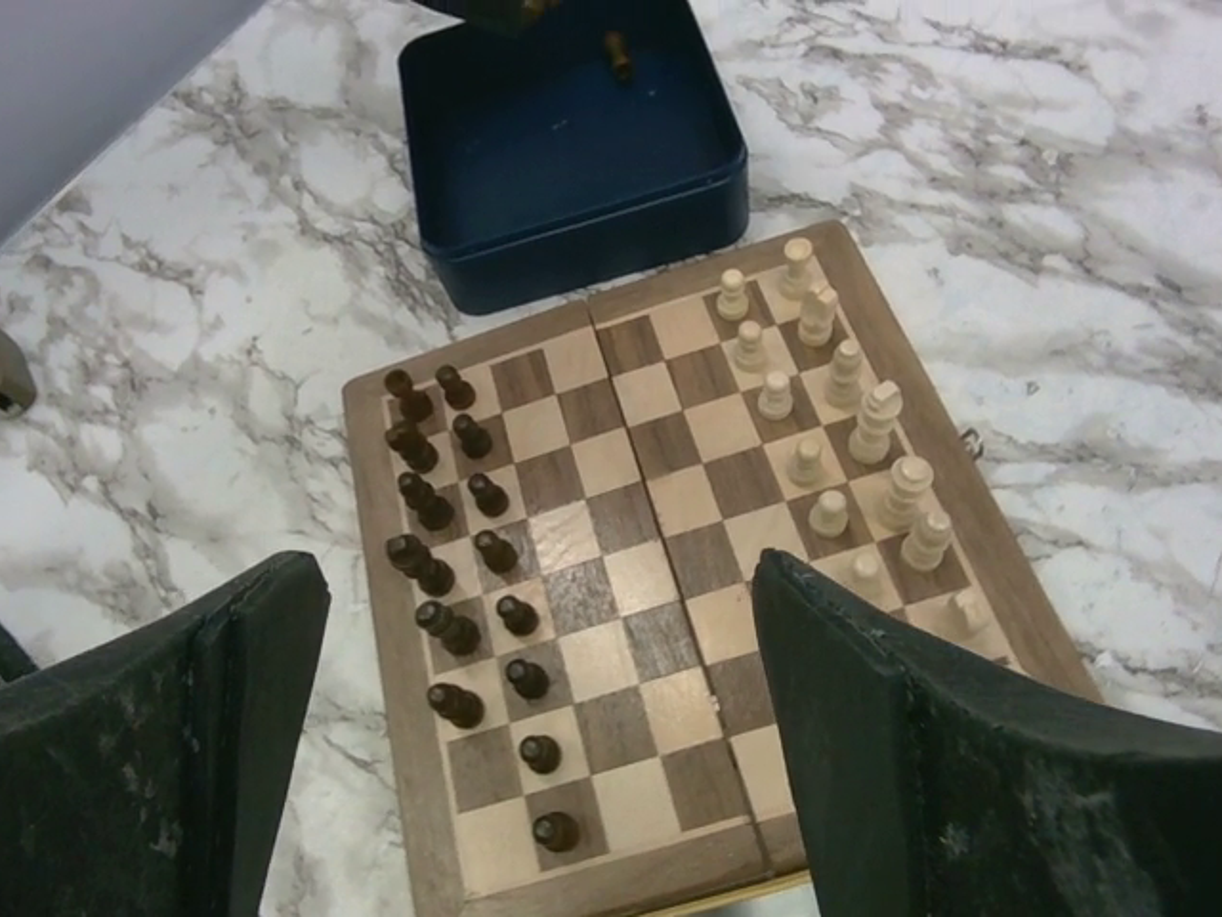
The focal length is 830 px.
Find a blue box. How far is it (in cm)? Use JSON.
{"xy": [579, 170], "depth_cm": 52.5}
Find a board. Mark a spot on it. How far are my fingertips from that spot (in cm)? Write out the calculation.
Where the fingertips would meet: pixel (535, 569), depth ≈ 14.9 cm
Board: pixel (634, 463), depth ≈ 40.4 cm
Forward = object depth − fingertip depth = 40.4 − 14.9 = 25.5 cm
Right of the fingertips ≈ 3.9 cm
Down from the fingertips ≈ -1.9 cm
Distance = √(forward² + right² + down²) = √(25.5² + 3.9² + (-1.9)²) = 25.9 cm
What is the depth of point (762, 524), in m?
0.378
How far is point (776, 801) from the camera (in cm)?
32.8
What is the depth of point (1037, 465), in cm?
39.0
